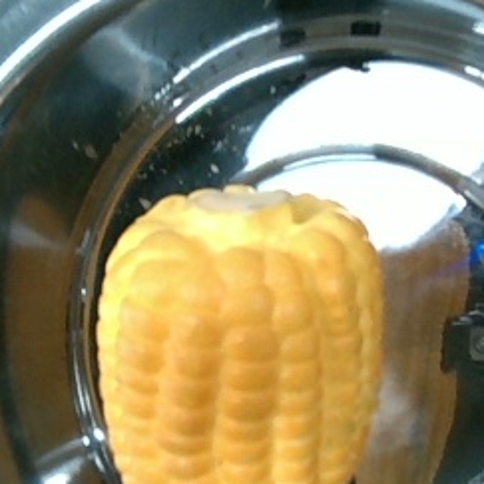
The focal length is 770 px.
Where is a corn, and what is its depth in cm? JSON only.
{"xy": [242, 293], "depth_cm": 11.4}
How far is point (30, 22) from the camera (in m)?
0.175
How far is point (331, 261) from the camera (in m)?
0.122
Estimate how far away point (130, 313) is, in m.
0.115
